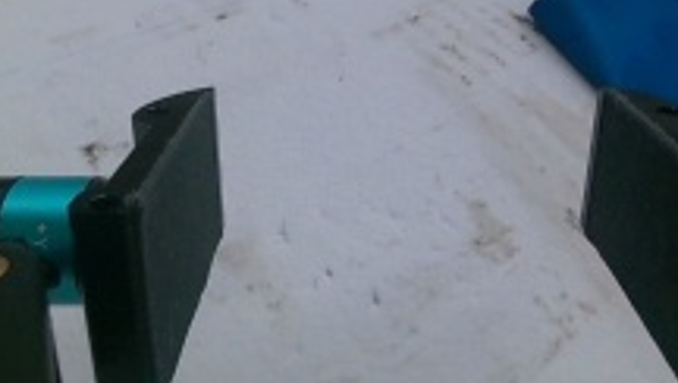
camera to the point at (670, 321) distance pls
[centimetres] 8.8 centimetres
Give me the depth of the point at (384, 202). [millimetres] 205 millimetres
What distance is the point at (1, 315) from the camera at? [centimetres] 6.4 centimetres
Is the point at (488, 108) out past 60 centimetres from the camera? No
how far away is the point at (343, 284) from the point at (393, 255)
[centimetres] 1.8 centimetres
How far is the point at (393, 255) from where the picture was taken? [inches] 7.6 inches
